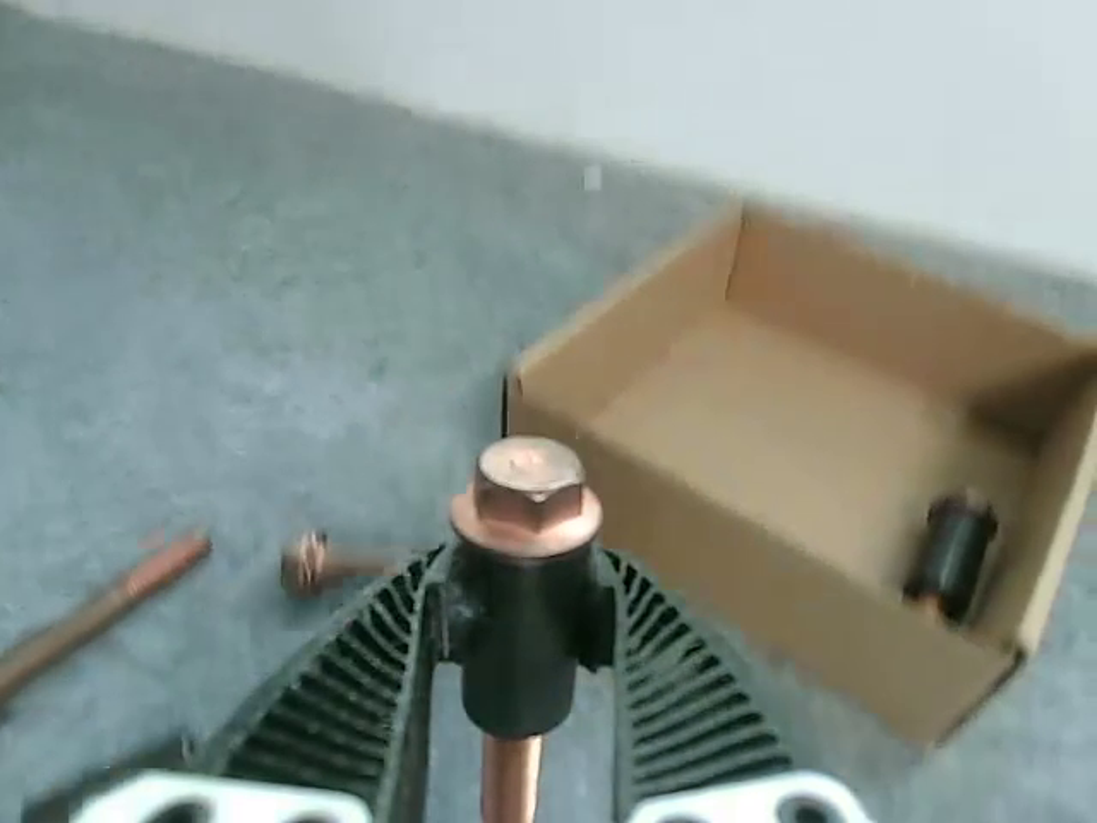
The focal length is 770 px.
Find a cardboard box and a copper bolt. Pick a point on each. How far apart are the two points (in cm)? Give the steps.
Cardboard box: at (772, 398), depth: about 30.0 cm
Copper bolt: at (52, 643), depth: about 19.8 cm
Offset across the image: about 22.1 cm
Depth offset = 30.0 - 19.8 = 10.2 cm
Total distance = sqrt(offset across the image^2 + depth offset^2) = sqrt(22.1^2 + 10.2^2) = 24.3 cm
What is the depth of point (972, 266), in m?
0.393
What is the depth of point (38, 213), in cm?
36.5
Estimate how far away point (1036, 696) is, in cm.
21.8
